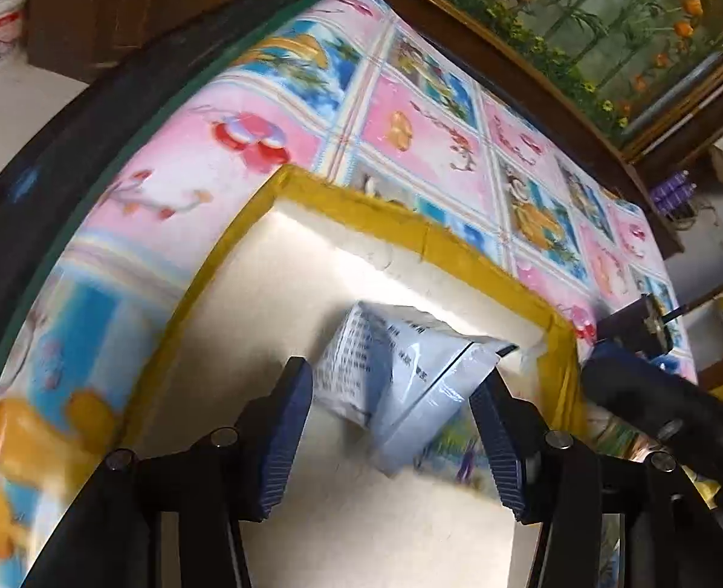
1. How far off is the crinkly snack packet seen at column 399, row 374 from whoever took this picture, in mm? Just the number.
117
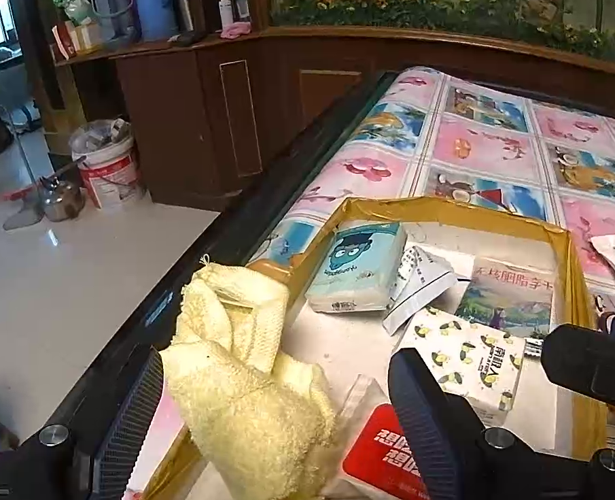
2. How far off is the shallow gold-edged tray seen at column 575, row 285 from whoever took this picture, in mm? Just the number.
234
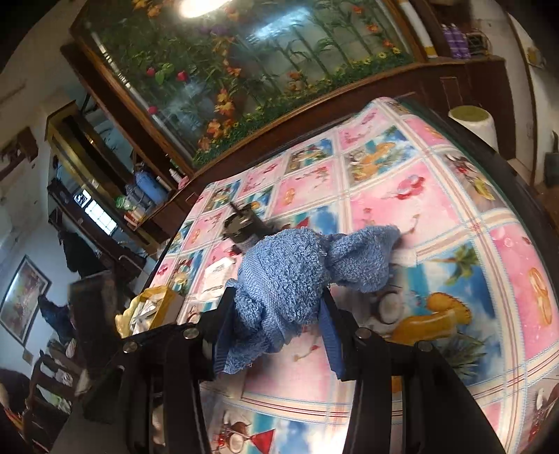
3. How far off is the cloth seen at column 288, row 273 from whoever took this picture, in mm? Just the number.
112
